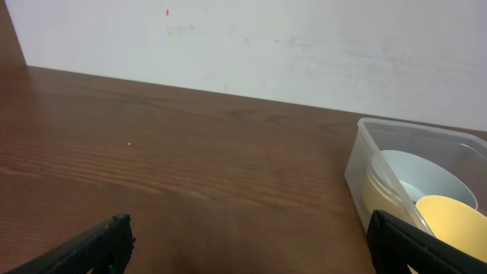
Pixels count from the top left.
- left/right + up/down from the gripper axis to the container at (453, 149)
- right: 0.319 meters, down: 0.109 meters
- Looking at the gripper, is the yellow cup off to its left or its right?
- right
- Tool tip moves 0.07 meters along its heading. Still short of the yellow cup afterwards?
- yes
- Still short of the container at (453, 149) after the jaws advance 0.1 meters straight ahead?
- yes
